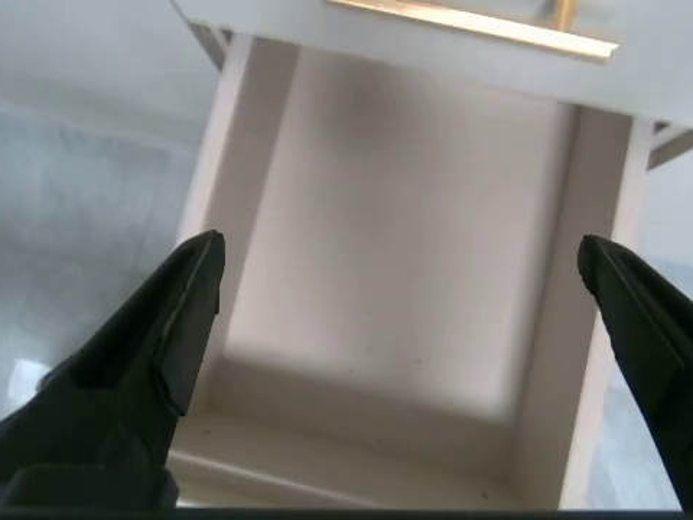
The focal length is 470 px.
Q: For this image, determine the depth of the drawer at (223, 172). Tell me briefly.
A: Somewhere near 0.394m.
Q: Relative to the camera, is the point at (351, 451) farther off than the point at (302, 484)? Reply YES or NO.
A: YES
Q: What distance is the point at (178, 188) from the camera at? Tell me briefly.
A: Somewhere near 0.986m.
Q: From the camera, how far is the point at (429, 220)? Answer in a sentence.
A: It's about 0.529m away.
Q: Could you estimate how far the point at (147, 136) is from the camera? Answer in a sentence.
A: The depth is 0.825m.
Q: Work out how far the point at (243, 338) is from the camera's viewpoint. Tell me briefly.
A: Roughly 0.523m from the viewpoint.
